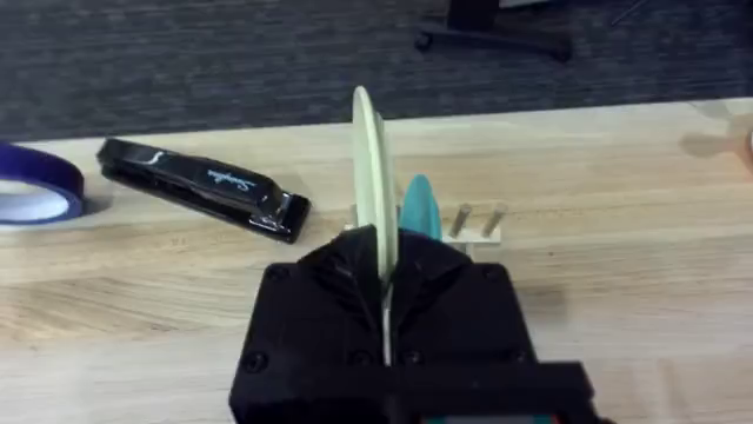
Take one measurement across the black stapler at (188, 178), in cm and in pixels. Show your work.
True span ≈ 17.4 cm
Endpoints: (102, 148), (304, 219)
Apparent span = √((304 − 102)² + (219 − 148)²) = 214 px
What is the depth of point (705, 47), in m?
1.489
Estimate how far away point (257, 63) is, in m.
1.494
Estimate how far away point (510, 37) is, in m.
1.434
